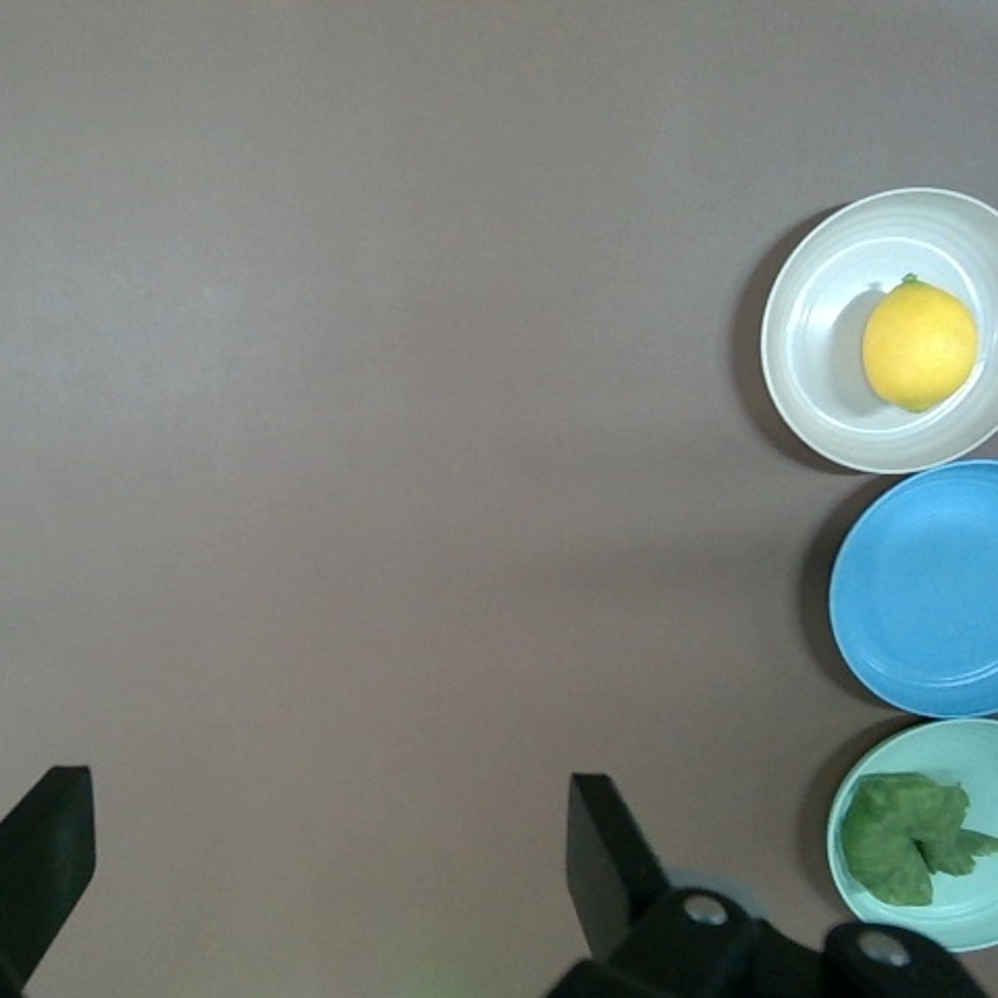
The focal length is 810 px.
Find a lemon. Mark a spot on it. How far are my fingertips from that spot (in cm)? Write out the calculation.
Where the fingertips would meet: pixel (332, 812), depth ≈ 16.4 cm
Lemon: pixel (920, 344), depth ≈ 53.1 cm
Ahead = object depth − fingertip depth = 53.1 − 16.4 = 36.7 cm
Right of the fingertips ≈ 36.8 cm
Down from the fingertips ≈ -17.1 cm
Straight-line distance = √(ahead² + right² + down²) = √(36.7² + 36.8² + (-17.1)²) = 54.7 cm
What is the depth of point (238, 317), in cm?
60.4
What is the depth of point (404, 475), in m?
0.619
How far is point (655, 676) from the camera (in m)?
0.639
